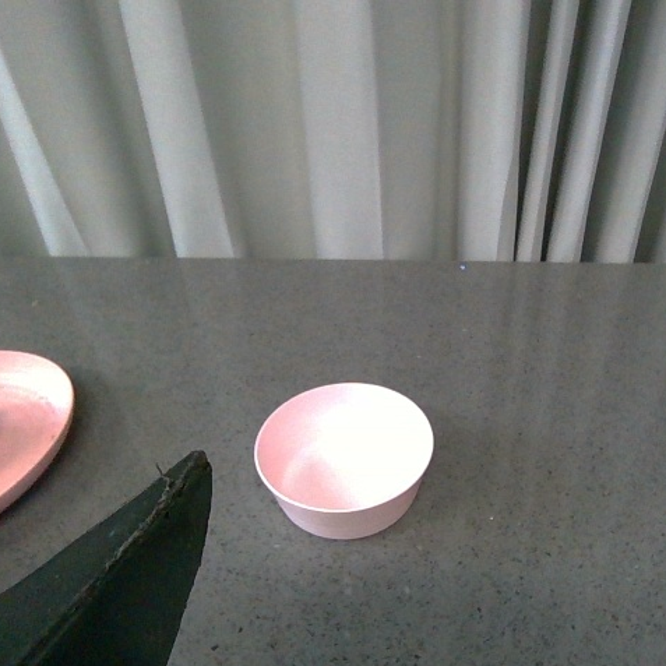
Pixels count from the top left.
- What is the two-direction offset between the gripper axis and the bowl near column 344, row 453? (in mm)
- left: 48 mm / down: 215 mm
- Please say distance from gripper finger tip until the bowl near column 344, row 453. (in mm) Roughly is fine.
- 332 mm
